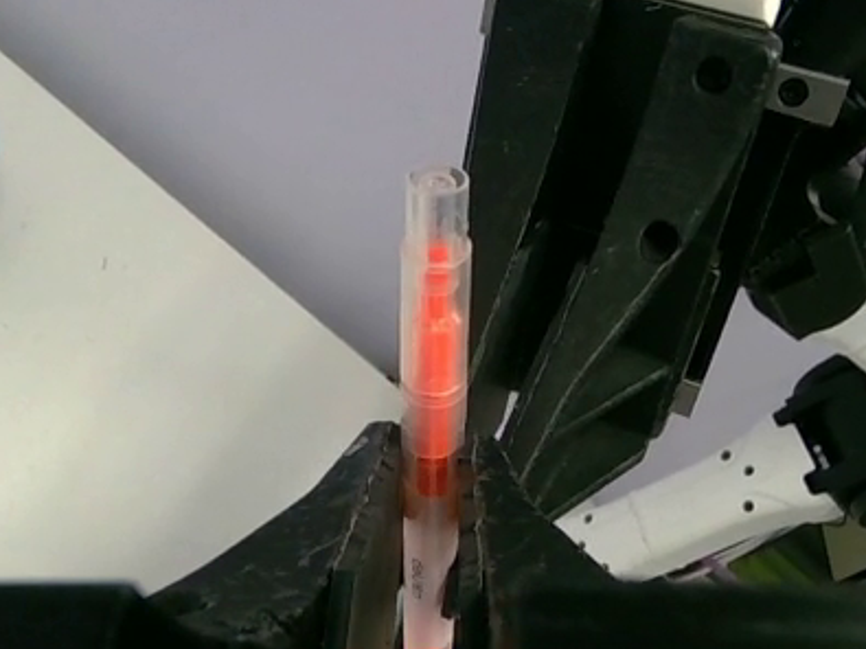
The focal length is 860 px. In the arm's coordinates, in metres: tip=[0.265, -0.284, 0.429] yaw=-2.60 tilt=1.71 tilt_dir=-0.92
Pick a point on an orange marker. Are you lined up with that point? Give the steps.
Orange marker: at (437, 191)
Where the gripper would land if lowered straight down: below the image
Offset right in the image ~ -0.029 m
Offset up in the image ~ 0.004 m
Image right, in the arm's axes = (cos(yaw), sin(yaw)) = (cos(-2.60), sin(-2.60)) = (-0.857, -0.516)
Image up, in the arm's axes = (-sin(yaw), cos(yaw)) = (0.516, -0.857)
Move = offset right * image right + offset up * image up = -0.029 * (-0.857, -0.516) + 0.004 * (0.516, -0.857) = (0.027, 0.012) m
Goal = tip + move = (0.265, -0.284) + (0.027, 0.012) = (0.292, -0.272) m
Length of the move = sqrt(0.027**2 + 0.012**2) = 0.030 m
Lined up (within 0.02 m)? 0.030 >= 0.02, so no
